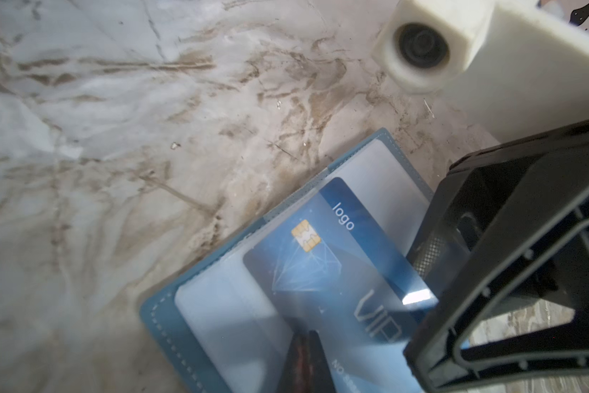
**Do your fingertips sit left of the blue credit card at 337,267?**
Yes

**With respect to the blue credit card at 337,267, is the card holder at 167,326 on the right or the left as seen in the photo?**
left

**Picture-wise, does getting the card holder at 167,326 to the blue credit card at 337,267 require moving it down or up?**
up

